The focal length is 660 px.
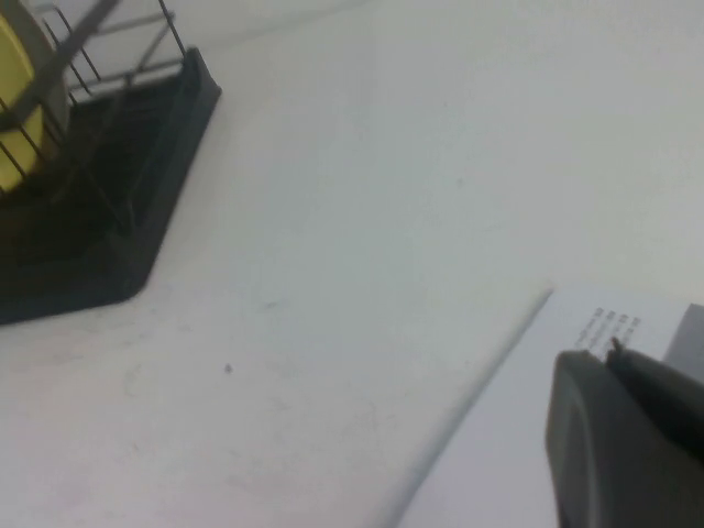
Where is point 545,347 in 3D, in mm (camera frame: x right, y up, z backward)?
(90, -34, -299)

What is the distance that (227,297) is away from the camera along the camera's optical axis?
404mm

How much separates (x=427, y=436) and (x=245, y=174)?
292mm

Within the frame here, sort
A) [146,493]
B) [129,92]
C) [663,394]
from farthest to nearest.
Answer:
[129,92]
[146,493]
[663,394]

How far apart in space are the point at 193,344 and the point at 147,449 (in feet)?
0.223

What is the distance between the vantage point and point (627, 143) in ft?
1.313

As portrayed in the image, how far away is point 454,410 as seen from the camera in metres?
0.292

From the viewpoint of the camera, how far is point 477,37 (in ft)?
1.884

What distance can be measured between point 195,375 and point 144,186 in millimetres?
178

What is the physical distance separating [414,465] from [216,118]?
42.6 centimetres

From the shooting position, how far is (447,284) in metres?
0.354

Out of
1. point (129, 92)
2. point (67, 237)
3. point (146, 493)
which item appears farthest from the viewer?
point (129, 92)

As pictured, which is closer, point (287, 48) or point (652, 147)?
point (652, 147)

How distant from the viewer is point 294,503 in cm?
28.2

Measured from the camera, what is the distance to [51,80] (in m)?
0.369

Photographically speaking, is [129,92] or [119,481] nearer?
[119,481]

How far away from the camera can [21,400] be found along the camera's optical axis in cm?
39.0

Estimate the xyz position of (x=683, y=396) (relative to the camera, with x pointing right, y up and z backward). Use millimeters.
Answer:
(48, -18, -95)

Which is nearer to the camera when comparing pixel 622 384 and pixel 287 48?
pixel 622 384

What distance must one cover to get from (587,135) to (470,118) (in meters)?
0.089

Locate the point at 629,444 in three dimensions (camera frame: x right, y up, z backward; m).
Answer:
(0.035, -0.021, -0.082)

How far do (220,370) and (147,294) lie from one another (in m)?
0.103

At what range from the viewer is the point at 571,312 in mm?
310
